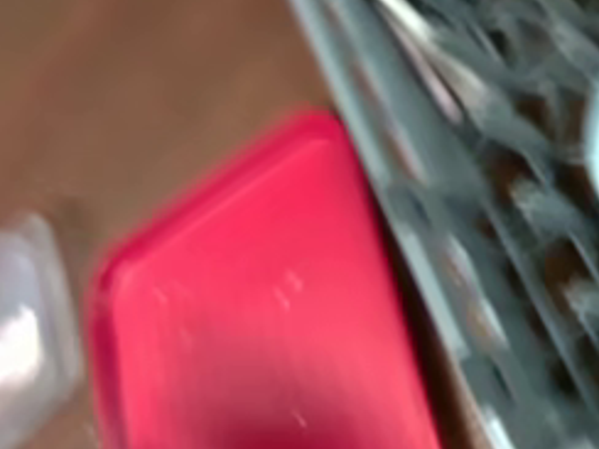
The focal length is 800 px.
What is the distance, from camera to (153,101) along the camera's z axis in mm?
720

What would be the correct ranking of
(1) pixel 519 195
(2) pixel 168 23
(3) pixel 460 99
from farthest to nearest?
(2) pixel 168 23 → (3) pixel 460 99 → (1) pixel 519 195

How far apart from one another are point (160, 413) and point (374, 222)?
241 millimetres

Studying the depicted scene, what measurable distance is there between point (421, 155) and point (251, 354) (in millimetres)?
219

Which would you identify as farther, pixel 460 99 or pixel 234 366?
pixel 234 366

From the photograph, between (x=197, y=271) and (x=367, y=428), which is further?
(x=197, y=271)

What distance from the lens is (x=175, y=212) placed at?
64.7 centimetres

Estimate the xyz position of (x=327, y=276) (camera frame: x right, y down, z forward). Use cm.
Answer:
(2.1, 3.4, 53.4)

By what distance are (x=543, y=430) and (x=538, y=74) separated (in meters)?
0.203

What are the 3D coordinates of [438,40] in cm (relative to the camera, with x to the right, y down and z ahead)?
(8.3, -11.0, 47.0)

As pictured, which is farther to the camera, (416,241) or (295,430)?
(295,430)

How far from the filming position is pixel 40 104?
0.855 meters

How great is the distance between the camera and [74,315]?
29.25 inches

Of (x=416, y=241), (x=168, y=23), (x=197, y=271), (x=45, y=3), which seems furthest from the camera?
(x=45, y=3)

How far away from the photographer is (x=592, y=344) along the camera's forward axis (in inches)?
15.24

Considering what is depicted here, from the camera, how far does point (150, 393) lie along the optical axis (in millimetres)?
646

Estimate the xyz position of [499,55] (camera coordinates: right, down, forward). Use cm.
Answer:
(11.8, -10.0, 45.8)

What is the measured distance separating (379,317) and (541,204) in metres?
0.134

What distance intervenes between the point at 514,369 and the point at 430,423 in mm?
104

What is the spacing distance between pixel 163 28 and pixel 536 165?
0.416m

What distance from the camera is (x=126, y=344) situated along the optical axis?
0.677 metres

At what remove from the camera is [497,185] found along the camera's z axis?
45.3cm

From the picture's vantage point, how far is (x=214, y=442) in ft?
1.917
